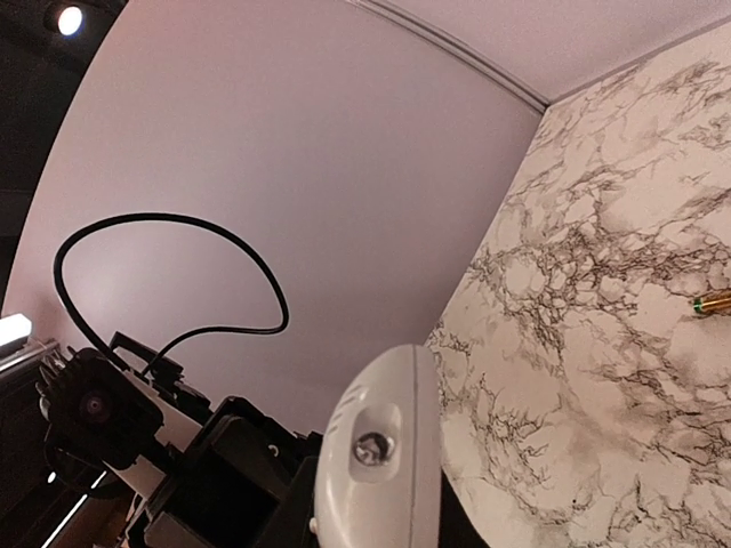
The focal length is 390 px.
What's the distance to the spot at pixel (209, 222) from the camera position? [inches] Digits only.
28.8

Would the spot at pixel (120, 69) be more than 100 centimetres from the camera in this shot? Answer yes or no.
no

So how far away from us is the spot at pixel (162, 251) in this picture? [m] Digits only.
0.733

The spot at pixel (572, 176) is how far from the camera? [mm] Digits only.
472

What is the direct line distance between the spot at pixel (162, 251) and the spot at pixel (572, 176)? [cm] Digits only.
74.1

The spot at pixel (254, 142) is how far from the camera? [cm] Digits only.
71.7

